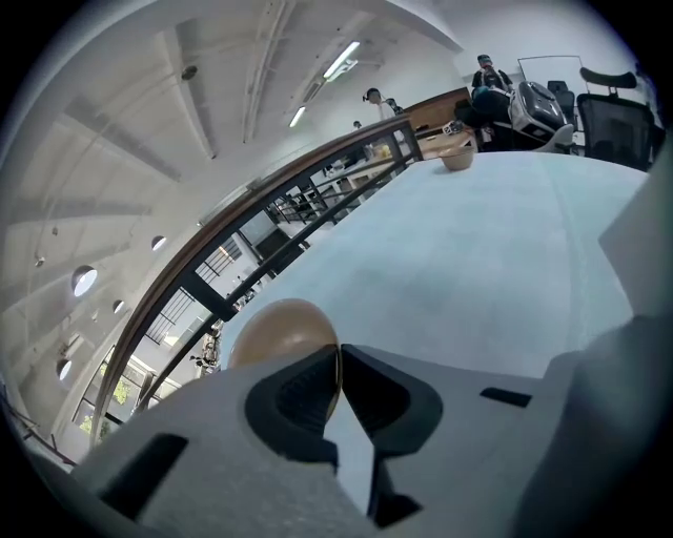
Input: The surface at (455,215) from the surface at (296,168), distance? Report lengths in cm.
Output: 48.8 centimetres.
Input: Give the pixel coordinates of a bowl.
Output: (457,157)
